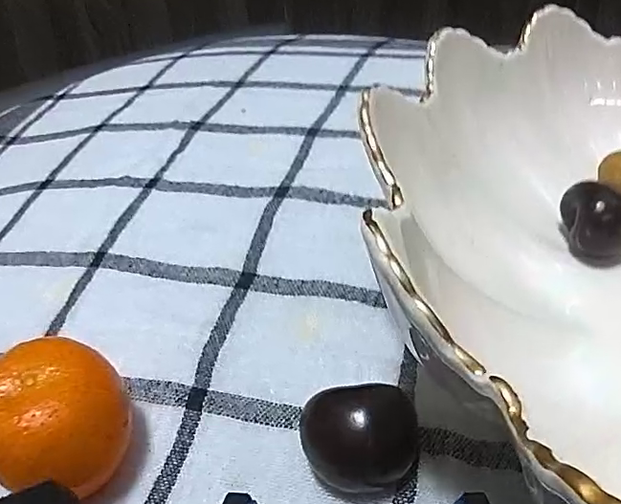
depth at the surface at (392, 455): 0.128 meters
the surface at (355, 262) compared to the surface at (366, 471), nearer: the surface at (366, 471)
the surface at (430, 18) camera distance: 0.622 meters
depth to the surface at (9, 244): 0.232 meters
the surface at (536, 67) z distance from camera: 0.213 meters
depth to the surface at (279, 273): 0.203 meters
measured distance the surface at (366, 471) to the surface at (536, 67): 0.169 meters
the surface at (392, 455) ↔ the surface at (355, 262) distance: 0.088 meters
